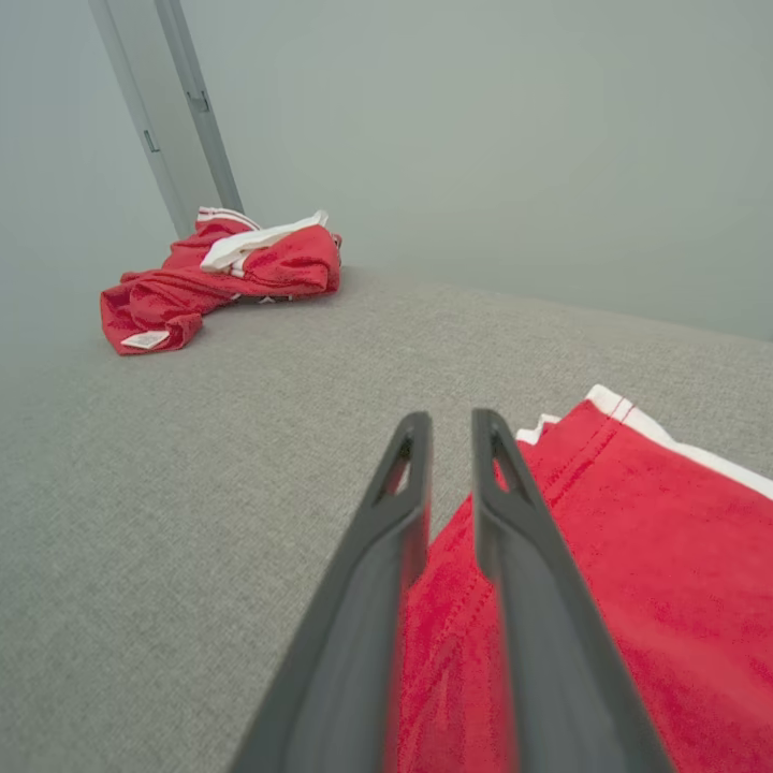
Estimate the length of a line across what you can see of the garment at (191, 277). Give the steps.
Actual size: about 19.4 cm
Endpoints: (101, 310), (325, 229)
Size in the image = sqrt((325 - 101)^2 + (310 - 229)^2) = 238 px
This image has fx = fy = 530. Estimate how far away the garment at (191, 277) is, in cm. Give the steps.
Depth = focal length * actual size / size in the image = 530 * 19.4 / 238 = 43.2 cm
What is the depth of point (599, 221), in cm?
54.9
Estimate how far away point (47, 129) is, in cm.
68.2
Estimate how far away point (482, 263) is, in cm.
67.1
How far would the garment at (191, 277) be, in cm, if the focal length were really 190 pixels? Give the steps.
Depth = focal length * actual size / size in the image = 190 * 19.4 / 238 = 15.5 cm
